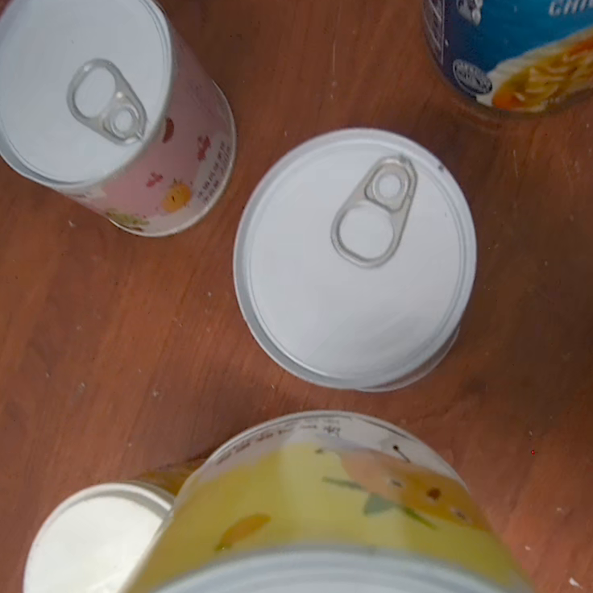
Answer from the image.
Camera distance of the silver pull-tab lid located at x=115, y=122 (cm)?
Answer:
18.9
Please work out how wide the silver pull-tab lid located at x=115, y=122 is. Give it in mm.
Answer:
21
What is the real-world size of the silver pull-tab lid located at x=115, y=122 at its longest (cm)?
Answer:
3.3
